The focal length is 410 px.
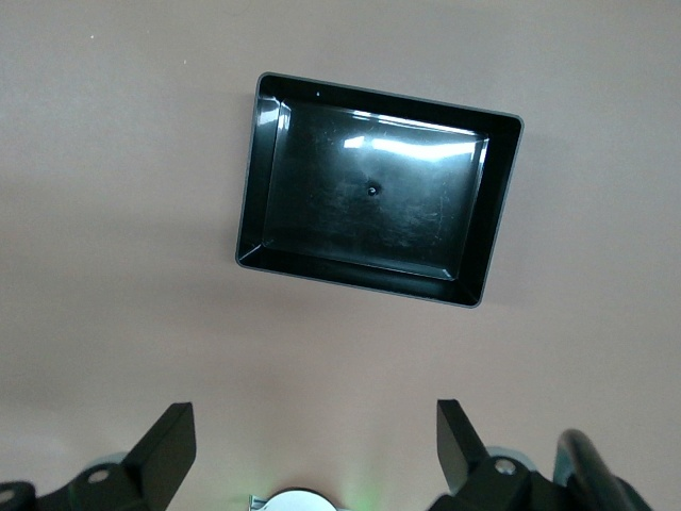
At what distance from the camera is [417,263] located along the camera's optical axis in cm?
62.5

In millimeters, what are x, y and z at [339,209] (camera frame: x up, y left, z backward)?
(72, 5, -616)

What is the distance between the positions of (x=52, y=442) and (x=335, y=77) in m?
0.774

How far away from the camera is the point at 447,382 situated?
2.147 feet

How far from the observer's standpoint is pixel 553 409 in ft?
2.140

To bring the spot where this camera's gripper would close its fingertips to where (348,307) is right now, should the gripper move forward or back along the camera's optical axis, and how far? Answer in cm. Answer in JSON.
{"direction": "forward", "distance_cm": 47.8}

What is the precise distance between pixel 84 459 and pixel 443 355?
646 mm

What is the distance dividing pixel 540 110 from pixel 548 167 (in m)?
0.081

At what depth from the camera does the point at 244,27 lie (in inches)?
22.74

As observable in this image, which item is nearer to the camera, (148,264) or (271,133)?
(271,133)

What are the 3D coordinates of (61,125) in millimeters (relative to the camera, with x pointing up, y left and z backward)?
(198, 423, -612)

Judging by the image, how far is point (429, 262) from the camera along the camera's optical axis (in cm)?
62.4

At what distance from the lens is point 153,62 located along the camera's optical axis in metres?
0.590

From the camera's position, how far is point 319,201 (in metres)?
0.616

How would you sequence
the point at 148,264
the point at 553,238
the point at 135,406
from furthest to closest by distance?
1. the point at 135,406
2. the point at 148,264
3. the point at 553,238

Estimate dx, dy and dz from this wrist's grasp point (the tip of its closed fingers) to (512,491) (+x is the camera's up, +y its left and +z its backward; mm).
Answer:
(6, -50, 69)

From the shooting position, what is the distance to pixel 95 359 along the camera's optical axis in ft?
2.226

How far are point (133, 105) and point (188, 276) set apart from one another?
0.871 feet

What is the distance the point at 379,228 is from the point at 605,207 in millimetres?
330

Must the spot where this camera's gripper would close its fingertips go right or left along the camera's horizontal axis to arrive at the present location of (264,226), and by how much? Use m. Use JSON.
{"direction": "left", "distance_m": 0.109}

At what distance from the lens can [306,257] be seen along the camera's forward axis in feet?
2.060

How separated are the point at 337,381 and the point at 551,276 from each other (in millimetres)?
368

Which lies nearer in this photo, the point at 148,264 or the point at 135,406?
the point at 148,264

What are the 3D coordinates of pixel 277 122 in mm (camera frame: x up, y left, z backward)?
(193, 95, -592)

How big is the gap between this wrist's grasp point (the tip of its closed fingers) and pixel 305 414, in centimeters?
55.4

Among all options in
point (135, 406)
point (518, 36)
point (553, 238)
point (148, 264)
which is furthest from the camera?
point (135, 406)

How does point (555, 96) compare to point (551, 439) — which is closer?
point (555, 96)
